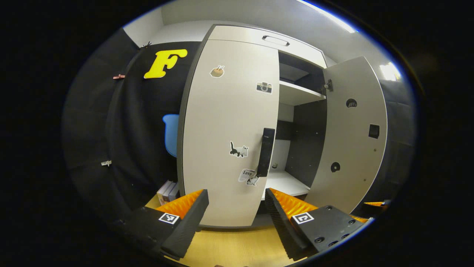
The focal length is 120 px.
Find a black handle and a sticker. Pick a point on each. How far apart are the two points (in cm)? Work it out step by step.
Black handle: at (269, 132), depth ≈ 27.5 cm
Sticker: at (239, 152), depth ≈ 31.1 cm
Gap in the image plane ≈ 9.2 cm
Depth gap = 31.1 - 27.5 = 3.6 cm
Distance = sqrt(gap in the image plane^2 + depth gap^2) = sqrt(9.2^2 + 3.6^2) = 9.9 cm
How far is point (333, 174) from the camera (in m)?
0.291
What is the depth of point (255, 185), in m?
0.328
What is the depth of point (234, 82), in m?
0.293
